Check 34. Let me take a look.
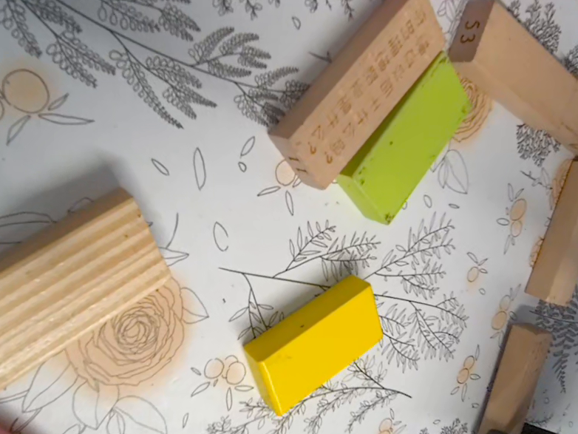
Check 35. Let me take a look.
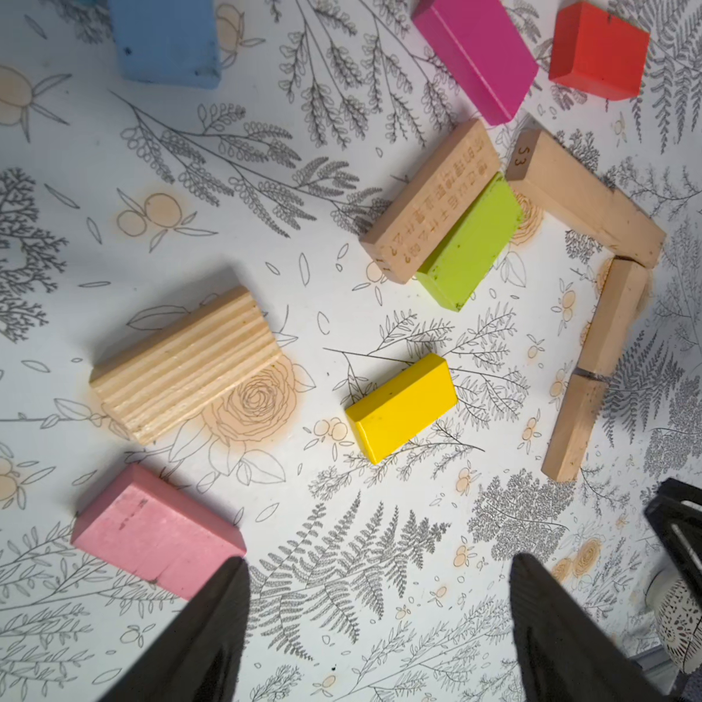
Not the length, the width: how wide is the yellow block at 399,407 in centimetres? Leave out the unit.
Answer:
3.1
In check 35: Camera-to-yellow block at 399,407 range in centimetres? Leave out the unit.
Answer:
19.9
